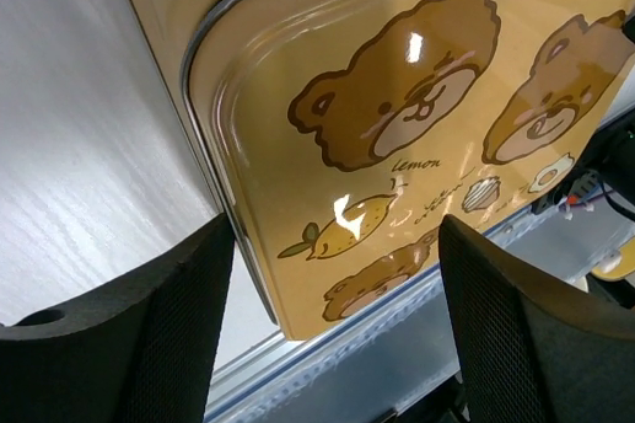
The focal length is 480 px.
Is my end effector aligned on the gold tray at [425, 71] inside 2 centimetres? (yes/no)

no

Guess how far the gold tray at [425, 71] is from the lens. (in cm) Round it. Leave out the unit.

12

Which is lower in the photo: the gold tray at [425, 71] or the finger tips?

the finger tips

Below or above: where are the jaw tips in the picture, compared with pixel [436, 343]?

above

